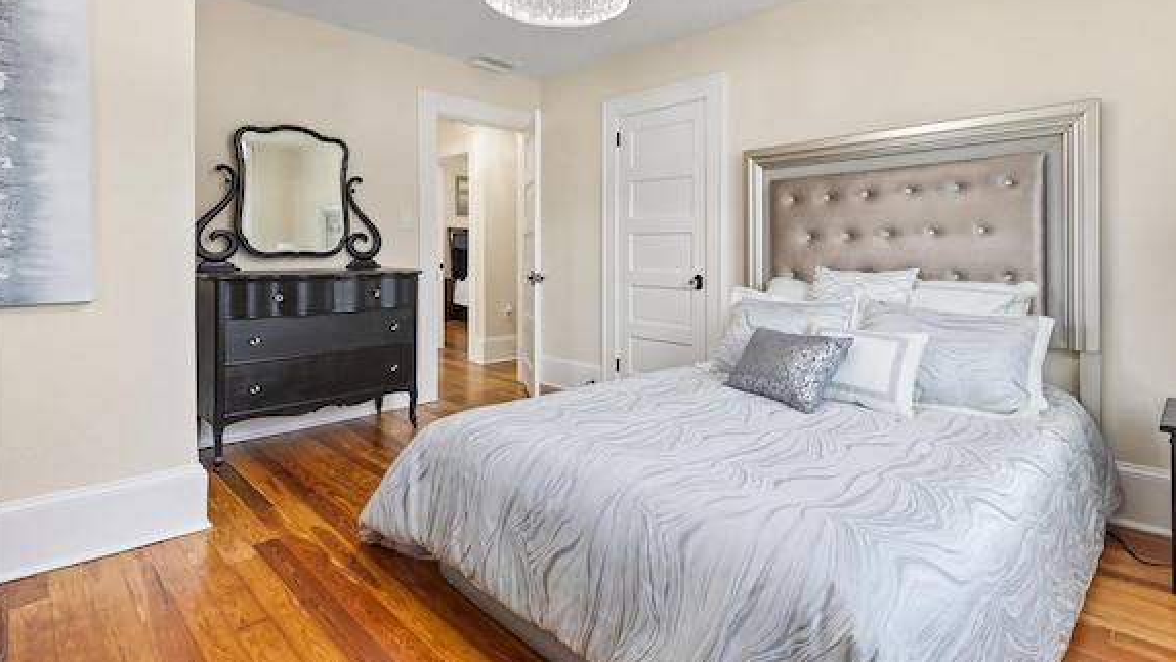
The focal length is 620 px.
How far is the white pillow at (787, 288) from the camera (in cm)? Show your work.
Edges: (767, 285), (810, 291)
Physical size ≈ 21.6 cm
Apparent size = sqrt((810 - 767)^2 + (291 - 285)^2) = 43 px
Distance = focal length * physical size / apparent size = 620 * 21.6 / 43 = 311.4 cm
